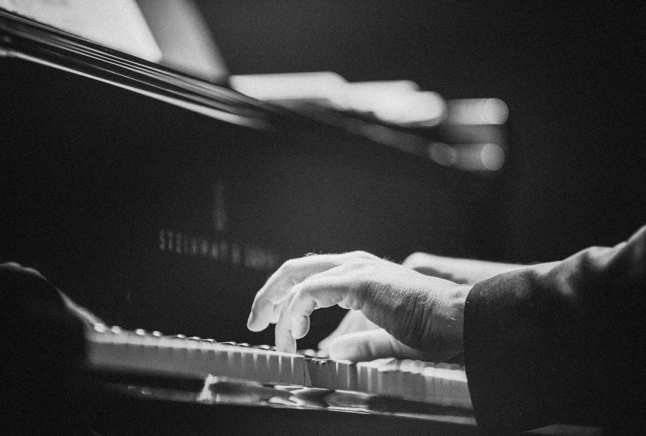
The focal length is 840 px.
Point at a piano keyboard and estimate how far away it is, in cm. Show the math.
Position in the image: (273, 366)
Endpoints: (90, 345), (467, 387)
Size in pixels = sqrt((467 - 90)^2 + (387 - 345)^2) = 379 px
True size: about 33.0 cm
Distance = focal length * true size / size in pixels = 840 * 33.0 / 379 = 73.1 cm
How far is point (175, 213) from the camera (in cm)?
90.0
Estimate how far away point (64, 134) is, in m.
0.805
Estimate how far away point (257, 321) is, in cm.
82.2
